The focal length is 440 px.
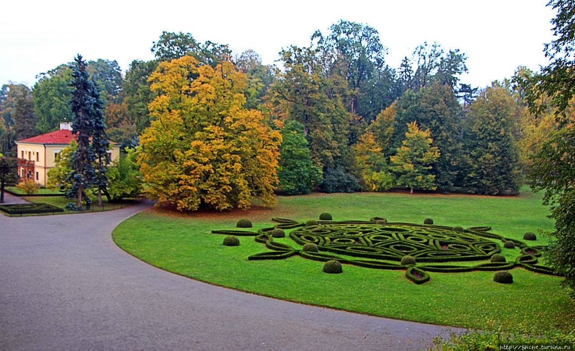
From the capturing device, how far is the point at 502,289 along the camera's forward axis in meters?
17.3

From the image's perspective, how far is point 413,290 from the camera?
55.9 feet

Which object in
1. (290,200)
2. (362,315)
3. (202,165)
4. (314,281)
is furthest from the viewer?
(290,200)

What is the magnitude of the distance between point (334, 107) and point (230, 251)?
141ft

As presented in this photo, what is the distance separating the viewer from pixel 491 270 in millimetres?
20422

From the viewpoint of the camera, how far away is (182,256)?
21578 mm

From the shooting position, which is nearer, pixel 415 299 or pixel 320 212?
pixel 415 299

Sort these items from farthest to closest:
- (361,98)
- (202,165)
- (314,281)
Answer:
(361,98), (202,165), (314,281)

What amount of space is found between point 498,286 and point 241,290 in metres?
10.3

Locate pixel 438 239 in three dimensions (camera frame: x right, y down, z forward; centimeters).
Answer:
(884, 377, 2581)

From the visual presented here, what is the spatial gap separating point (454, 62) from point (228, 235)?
63872 millimetres

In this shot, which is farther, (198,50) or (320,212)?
(198,50)

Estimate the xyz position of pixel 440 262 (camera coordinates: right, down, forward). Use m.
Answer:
(7.48, 4.25, 21.58)

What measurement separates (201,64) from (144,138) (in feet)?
59.1

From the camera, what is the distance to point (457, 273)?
19875mm

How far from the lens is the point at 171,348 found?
37.5 feet

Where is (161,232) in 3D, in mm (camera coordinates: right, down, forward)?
(-7904, 3552, 27578)

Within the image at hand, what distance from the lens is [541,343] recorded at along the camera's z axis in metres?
7.61

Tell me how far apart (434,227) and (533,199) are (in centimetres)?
3179

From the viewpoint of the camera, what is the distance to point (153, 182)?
114ft

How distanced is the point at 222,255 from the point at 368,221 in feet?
46.2

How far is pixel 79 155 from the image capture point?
35094 millimetres

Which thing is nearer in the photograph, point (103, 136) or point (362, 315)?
point (362, 315)
